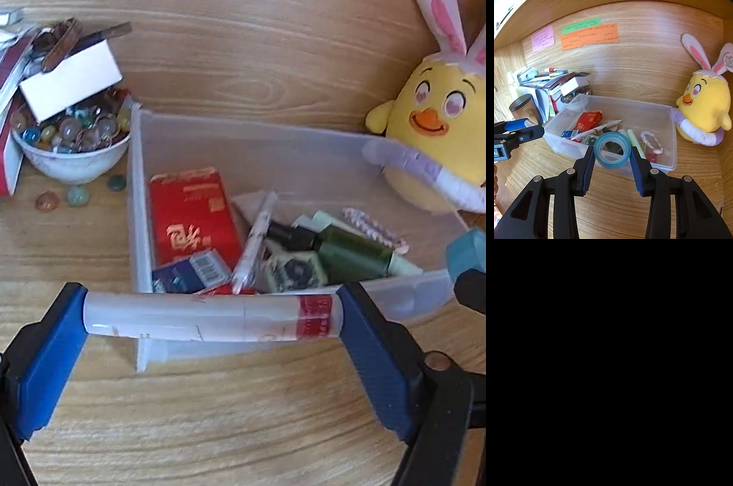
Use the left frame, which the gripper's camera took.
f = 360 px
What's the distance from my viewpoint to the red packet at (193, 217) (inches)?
9.9 inches
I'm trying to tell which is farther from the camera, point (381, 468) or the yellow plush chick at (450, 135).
the yellow plush chick at (450, 135)
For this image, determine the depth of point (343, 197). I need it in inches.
14.2 inches
